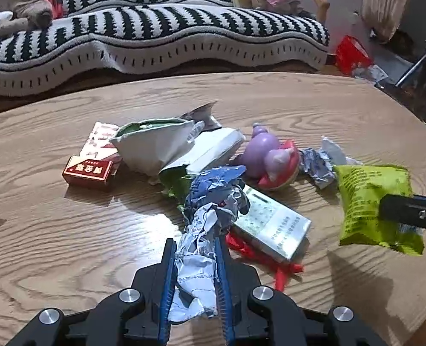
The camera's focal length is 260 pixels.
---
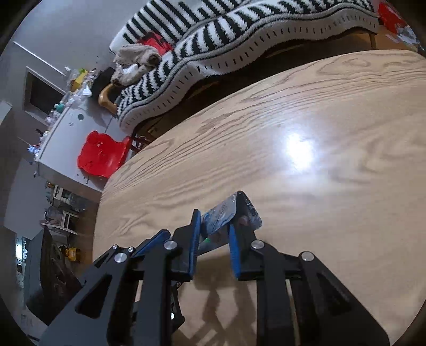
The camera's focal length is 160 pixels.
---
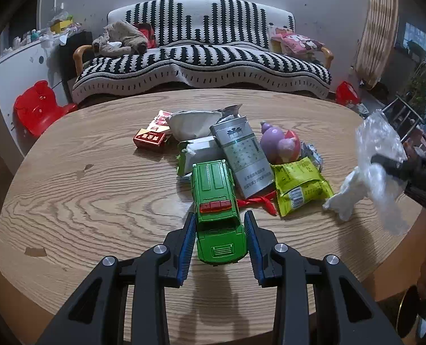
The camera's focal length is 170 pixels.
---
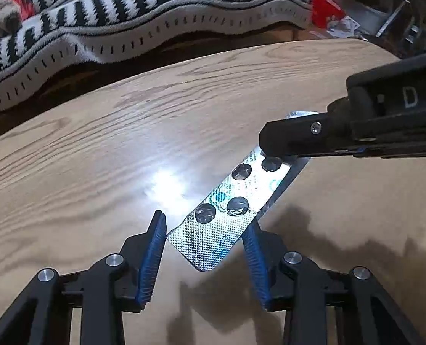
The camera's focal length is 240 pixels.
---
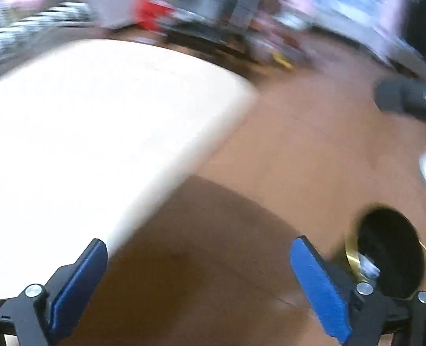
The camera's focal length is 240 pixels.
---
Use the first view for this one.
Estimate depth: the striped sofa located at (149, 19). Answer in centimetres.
80.3 centimetres
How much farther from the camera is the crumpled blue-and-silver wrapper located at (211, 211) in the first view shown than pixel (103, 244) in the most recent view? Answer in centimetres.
2.7 centimetres
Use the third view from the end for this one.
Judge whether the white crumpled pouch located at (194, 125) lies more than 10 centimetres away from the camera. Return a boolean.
true
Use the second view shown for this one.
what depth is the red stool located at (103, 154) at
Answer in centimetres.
102.8 centimetres
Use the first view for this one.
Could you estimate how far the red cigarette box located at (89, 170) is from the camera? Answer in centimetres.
25.3 centimetres
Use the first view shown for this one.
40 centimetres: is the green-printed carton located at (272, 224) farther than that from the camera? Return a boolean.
false
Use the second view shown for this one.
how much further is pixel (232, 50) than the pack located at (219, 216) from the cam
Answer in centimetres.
38.4 centimetres
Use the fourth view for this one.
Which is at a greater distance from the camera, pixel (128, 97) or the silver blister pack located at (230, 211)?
pixel (128, 97)
